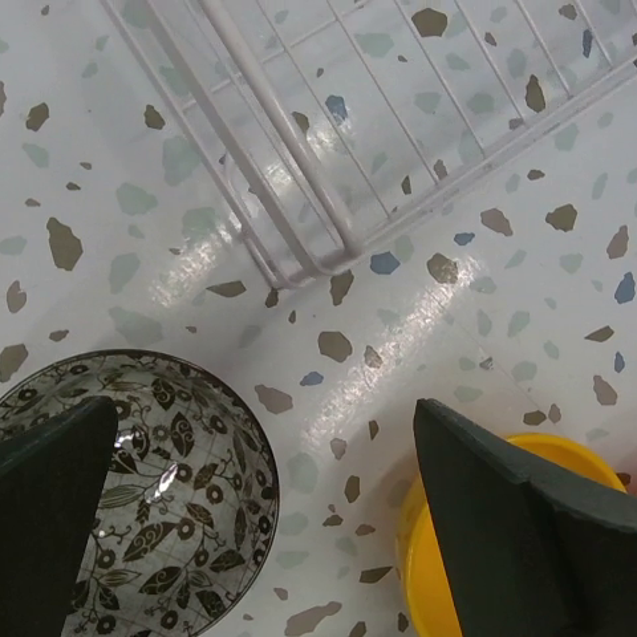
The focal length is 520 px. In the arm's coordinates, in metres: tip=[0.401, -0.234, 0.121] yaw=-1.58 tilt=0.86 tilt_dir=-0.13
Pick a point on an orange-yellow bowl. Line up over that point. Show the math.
Orange-yellow bowl: pixel (430, 603)
Spot straight below the gripper: (242, 375)
Gap right in the image ≈ 0.085 m
Gap up in the image ≈ -0.103 m
Image right, in the arm's axes = (cos(yaw), sin(yaw)) = (cos(-1.58), sin(-1.58)) = (-0.009, -1.000)
Image up, in the arm's axes = (-sin(yaw), cos(yaw)) = (1.000, -0.009)
Move = gap right × image right + gap up × image up = 0.085 × (-0.009, -1.000) + (-0.103) × (1.000, -0.009) = (-0.104, -0.084) m
New position = tip + move = (0.401, -0.234) + (-0.104, -0.084) = (0.297, -0.318) m
Distance to move = √((-0.104)² + (-0.084)²) = 0.134 m
Lined up already (within 0.02 m)? 0.134 ≥ 0.02, so no
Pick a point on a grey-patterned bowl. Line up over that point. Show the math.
Grey-patterned bowl: pixel (187, 510)
Spot straight below the gripper: (242, 375)
Gap right in the image ≈ -0.025 m
Gap up in the image ≈ -0.061 m
Image right, in the arm's axes = (cos(yaw), sin(yaw)) = (cos(-1.58), sin(-1.58)) = (-0.009, -1.000)
Image up, in the arm's axes = (-sin(yaw), cos(yaw)) = (1.000, -0.009)
Move = gap right × image right + gap up × image up = -0.025 × (-0.009, -1.000) + (-0.061) × (1.000, -0.009) = (-0.061, 0.026) m
New position = tip + move = (0.401, -0.234) + (-0.061, 0.026) = (0.340, -0.208) m
Distance to move = √((-0.061)² + 0.026²) = 0.066 m
Lined up already (within 0.02 m)? 0.066 ≥ 0.02, so no
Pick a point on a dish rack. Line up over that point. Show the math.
Dish rack: pixel (339, 118)
Spot straight below the gripper: (242, 375)
Gap right in the image ≈ 0.048 m
Gap up in the image ≈ 0.130 m
Image right, in the arm's axes = (cos(yaw), sin(yaw)) = (cos(-1.58), sin(-1.58)) = (-0.009, -1.000)
Image up, in the arm's axes = (-sin(yaw), cos(yaw)) = (1.000, -0.009)
Move = gap right × image right + gap up × image up = 0.048 × (-0.009, -1.000) + 0.130 × (1.000, -0.009) = (0.130, -0.049) m
New position = tip + move = (0.401, -0.234) + (0.130, -0.049) = (0.531, -0.283) m
Distance to move = √(0.130² + (-0.049)²) = 0.139 m
Lined up already (within 0.02 m)? 0.139 ≥ 0.02, so no
